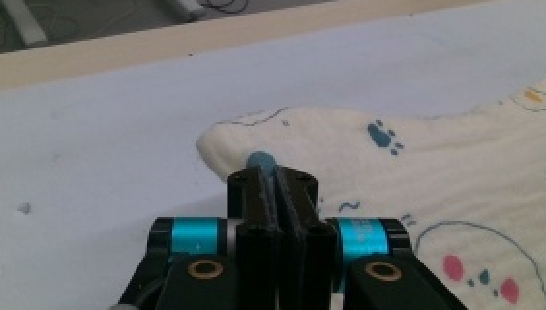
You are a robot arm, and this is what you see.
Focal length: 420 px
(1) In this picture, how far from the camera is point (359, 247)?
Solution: About 0.084 m
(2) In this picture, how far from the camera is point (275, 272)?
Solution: About 0.083 m
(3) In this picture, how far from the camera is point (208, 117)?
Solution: About 0.238 m
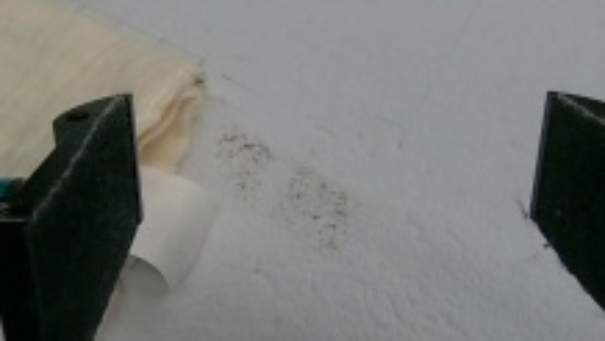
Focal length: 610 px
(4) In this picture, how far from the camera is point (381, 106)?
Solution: About 0.210 m
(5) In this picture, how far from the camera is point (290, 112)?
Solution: About 0.206 m
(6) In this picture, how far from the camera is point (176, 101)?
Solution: About 0.182 m
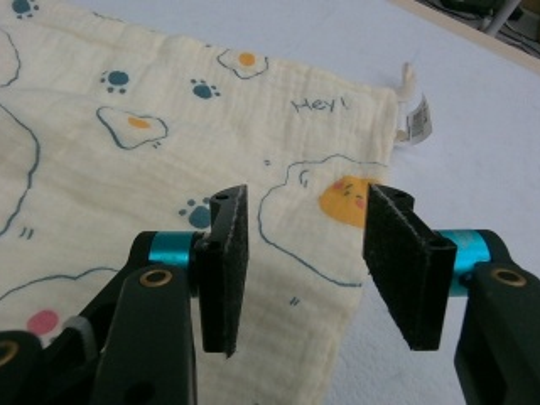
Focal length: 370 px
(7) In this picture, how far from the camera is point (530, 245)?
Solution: About 0.186 m
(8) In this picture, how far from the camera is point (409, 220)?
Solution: About 0.083 m
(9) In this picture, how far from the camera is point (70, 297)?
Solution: About 0.129 m
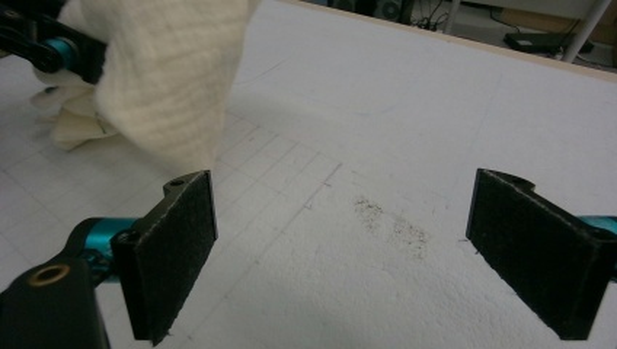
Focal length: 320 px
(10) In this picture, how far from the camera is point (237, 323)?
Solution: About 0.153 m
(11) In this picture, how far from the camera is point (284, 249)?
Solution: About 0.181 m
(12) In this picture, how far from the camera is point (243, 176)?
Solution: About 0.221 m
